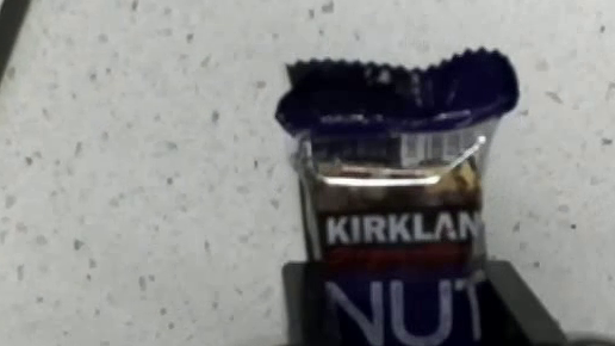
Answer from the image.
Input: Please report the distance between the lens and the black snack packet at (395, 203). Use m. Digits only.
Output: 0.158
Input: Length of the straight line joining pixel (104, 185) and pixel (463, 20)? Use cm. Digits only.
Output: 10.7
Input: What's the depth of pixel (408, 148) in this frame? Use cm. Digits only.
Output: 16.0
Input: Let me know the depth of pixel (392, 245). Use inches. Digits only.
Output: 6.2
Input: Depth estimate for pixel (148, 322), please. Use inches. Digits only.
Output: 9.7
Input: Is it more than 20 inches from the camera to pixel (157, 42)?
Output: No.
